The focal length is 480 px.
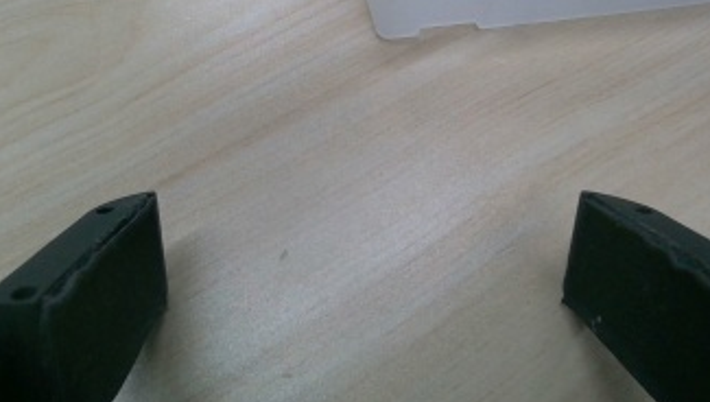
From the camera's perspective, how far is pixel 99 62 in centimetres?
12.7

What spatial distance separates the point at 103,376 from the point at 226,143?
6.4 centimetres

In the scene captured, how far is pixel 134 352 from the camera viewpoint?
7.8 centimetres

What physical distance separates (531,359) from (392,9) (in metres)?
0.102

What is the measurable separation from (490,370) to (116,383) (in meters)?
0.070

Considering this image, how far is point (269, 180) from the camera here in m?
0.114

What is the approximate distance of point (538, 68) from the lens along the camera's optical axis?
0.443ft

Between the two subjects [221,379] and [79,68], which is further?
[79,68]

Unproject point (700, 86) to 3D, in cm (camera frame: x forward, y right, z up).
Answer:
(13.6, 9.4, 3.2)

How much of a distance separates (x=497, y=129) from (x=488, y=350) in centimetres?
5.6

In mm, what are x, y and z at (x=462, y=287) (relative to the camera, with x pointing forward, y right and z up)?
(106, 23, -19)

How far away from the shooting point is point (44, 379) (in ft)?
0.190

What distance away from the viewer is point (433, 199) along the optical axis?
0.377 feet

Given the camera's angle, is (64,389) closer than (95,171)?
Yes

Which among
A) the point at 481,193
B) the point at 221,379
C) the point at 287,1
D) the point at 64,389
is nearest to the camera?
the point at 64,389

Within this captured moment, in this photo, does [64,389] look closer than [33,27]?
Yes

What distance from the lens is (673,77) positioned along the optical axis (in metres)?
0.136

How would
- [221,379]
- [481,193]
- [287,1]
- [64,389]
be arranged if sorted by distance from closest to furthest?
[64,389] < [221,379] < [481,193] < [287,1]

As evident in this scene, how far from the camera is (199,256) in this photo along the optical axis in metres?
0.105

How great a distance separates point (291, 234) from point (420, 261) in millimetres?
30

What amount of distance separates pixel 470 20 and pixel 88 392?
0.434ft

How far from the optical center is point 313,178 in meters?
0.115

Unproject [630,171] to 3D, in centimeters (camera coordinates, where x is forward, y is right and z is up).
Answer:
(12.2, 6.8, 0.7)
